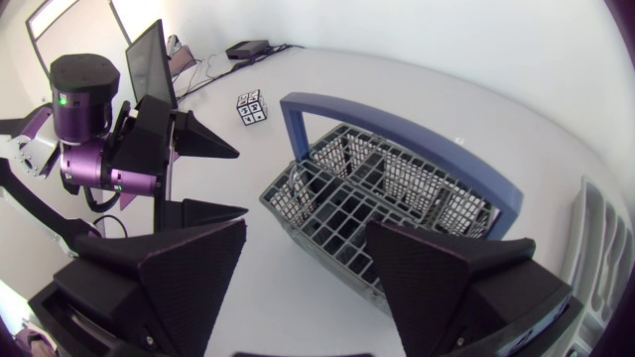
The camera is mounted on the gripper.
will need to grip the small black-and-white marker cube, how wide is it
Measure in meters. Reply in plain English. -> The small black-and-white marker cube: about 0.067 metres.
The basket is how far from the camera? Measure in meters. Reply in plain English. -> About 0.202 metres from the camera.
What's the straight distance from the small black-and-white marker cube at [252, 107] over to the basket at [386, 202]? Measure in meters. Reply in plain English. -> They're about 0.426 metres apart.
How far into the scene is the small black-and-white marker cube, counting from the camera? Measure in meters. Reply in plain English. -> That's 0.527 metres.
